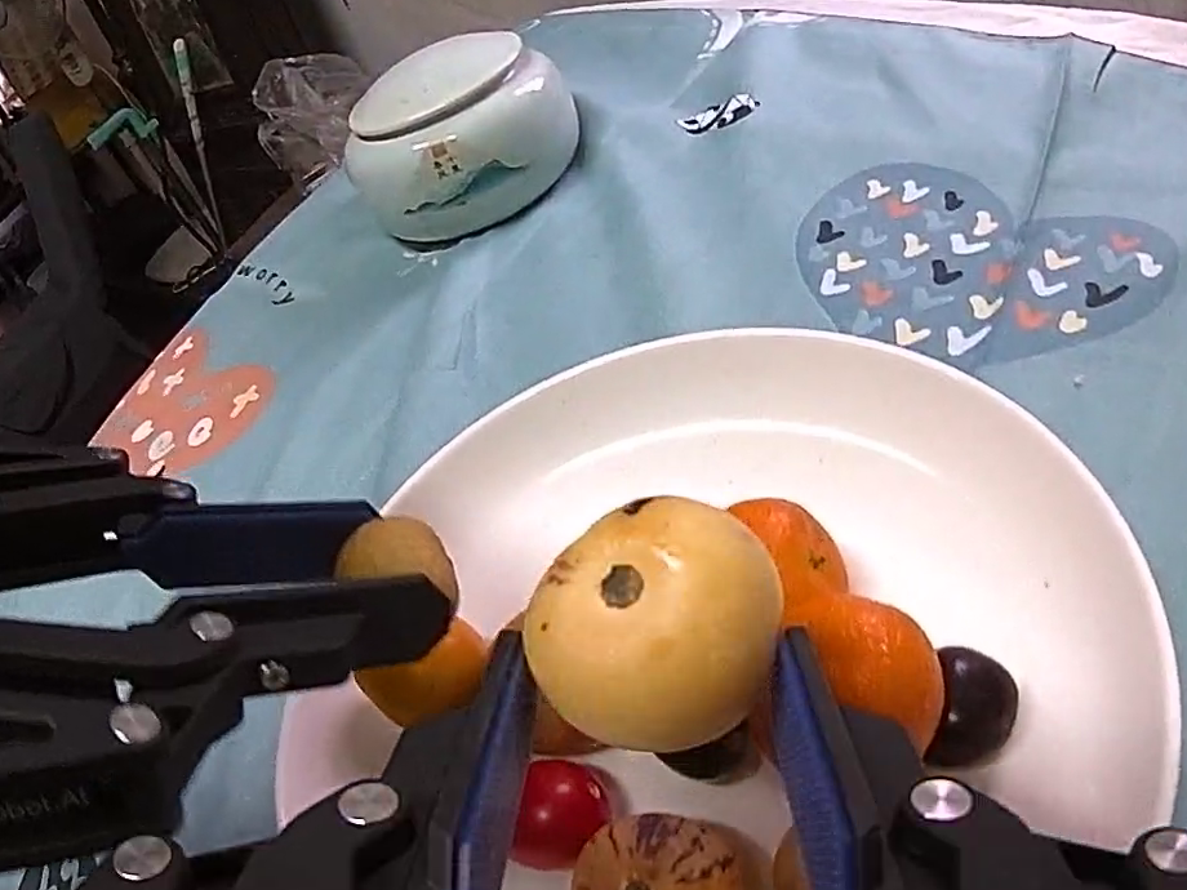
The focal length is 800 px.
the yellow fruit at pixel (657, 619) - width (centimetres)	3.4
farther of the red tomato at pixel (564, 805) and the yellow fruit at pixel (657, 619)	red tomato
the red tomato at pixel (564, 805) to the yellow fruit at pixel (657, 619) dist (centimetres)	11.1
